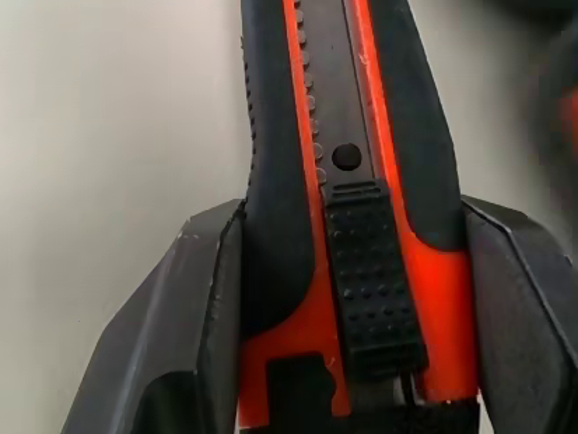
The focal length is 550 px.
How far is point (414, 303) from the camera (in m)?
0.08
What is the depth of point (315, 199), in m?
0.09
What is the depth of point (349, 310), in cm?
8.1
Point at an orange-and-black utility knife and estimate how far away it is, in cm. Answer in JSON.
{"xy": [357, 394], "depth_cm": 8.0}
